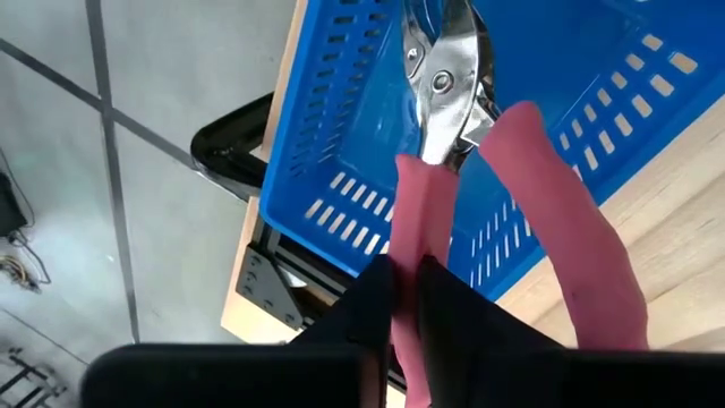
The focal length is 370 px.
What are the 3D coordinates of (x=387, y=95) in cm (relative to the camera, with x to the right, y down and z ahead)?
(1.1, -5.5, 18.0)

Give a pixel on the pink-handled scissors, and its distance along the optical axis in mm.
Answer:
(450, 78), 108 mm

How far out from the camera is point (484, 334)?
62mm

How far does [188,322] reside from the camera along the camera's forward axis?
2.384m

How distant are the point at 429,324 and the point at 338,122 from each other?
126 mm

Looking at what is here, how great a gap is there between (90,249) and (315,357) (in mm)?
2968

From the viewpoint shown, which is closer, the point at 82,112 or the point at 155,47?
the point at 155,47

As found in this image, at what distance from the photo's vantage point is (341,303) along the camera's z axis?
0.244 ft

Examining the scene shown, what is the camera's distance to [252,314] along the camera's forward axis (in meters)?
0.341

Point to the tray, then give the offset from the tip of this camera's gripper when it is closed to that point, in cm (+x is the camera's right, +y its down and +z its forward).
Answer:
(339, 125), offset (-2.4, -6.1, 7.7)

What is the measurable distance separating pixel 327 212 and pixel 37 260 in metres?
3.650

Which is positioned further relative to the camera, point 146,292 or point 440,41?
point 146,292

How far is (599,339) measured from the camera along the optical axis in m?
0.083

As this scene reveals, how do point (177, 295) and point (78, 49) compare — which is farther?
point (177, 295)

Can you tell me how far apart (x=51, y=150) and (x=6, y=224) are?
3.116 feet

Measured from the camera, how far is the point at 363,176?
0.209 meters

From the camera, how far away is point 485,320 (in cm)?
6.7

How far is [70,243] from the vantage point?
2434mm

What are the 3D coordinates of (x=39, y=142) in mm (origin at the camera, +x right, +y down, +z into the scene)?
(-1747, -350, 1938)
